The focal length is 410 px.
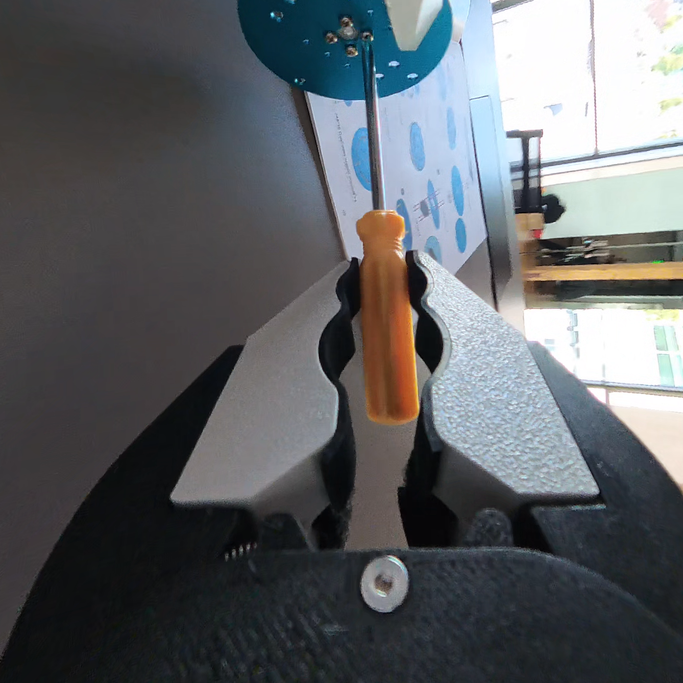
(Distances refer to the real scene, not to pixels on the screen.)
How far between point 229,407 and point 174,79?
0.135 m

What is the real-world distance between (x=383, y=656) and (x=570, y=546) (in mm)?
29

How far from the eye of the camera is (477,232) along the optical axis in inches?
17.72

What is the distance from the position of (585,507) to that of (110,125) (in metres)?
0.164

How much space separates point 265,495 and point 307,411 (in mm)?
17

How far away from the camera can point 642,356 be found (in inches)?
135.25

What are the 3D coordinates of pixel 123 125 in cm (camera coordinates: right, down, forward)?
(-7.1, -7.3, 13.9)

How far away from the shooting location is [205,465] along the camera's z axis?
0.244 feet

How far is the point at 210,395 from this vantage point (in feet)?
0.285

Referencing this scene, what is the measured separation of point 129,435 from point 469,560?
0.428 ft

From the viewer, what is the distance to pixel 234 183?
176mm

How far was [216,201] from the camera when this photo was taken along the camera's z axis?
0.170m

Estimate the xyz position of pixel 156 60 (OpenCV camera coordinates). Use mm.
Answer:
(-65, -100, 145)

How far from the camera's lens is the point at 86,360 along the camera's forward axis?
13.9 cm

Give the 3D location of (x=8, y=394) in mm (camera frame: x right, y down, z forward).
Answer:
(-88, 13, 125)

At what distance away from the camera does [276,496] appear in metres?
0.069

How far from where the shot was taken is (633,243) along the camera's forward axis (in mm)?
2584
